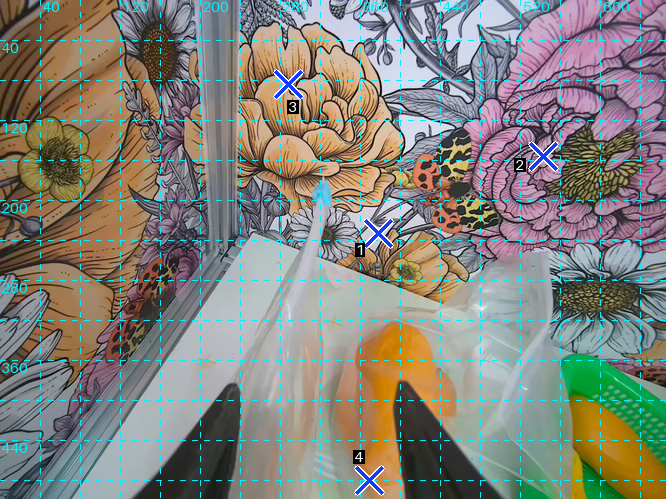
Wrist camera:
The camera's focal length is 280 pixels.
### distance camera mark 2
Approx. 14.4 inches.

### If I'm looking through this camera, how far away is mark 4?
Approx. 11.1 inches.

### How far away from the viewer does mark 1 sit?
Approx. 19.4 inches.

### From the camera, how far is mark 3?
Approx. 14.5 inches.

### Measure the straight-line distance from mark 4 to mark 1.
Approx. 12.6 inches.

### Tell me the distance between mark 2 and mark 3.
Approx. 13.4 inches.

